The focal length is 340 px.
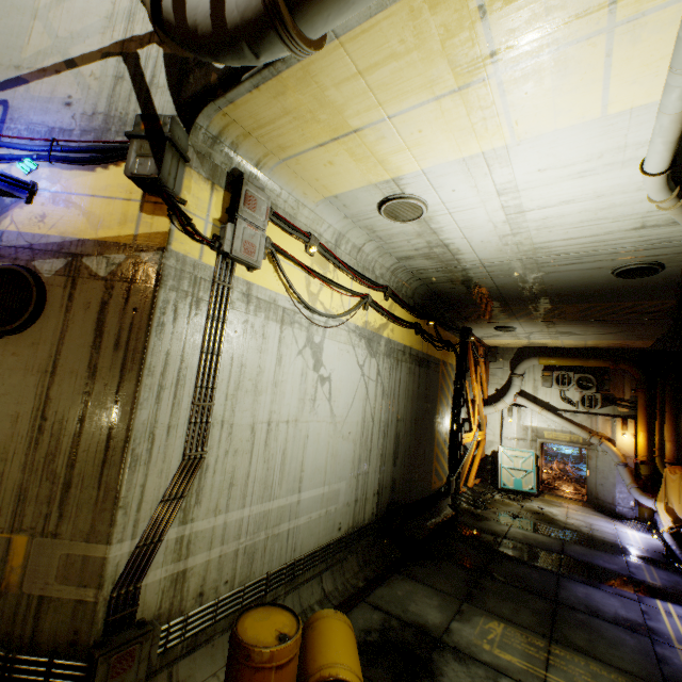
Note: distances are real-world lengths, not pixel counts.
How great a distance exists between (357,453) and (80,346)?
18.2 feet

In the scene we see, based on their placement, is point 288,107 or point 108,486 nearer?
point 108,486

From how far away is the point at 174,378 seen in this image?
414cm

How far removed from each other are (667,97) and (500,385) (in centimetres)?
1666

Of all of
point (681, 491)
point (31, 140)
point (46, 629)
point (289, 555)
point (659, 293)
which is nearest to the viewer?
point (46, 629)

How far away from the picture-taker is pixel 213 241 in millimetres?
4480

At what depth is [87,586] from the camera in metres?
3.54

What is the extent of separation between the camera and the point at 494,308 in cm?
1138

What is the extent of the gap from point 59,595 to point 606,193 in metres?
8.39

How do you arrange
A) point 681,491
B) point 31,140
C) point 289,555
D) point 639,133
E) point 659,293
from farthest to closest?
point 681,491 > point 659,293 > point 289,555 > point 31,140 > point 639,133

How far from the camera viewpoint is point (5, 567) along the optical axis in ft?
11.7

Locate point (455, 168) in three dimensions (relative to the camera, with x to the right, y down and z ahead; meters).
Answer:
(1.60, -2.41, 4.78)

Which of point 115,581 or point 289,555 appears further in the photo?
point 289,555

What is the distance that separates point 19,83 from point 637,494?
2024 cm

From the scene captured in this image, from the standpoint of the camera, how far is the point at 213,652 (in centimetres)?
459

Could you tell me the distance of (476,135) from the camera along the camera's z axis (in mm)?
4145

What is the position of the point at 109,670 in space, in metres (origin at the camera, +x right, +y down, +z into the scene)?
(-2.33, 3.31, 3.42)

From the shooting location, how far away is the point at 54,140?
4.15 meters

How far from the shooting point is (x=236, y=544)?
491 centimetres

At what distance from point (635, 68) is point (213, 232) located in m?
4.77

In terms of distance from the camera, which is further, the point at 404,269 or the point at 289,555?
the point at 404,269

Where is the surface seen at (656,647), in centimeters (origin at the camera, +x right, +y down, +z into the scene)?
(568, 551, 613)

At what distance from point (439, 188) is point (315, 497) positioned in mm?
5763
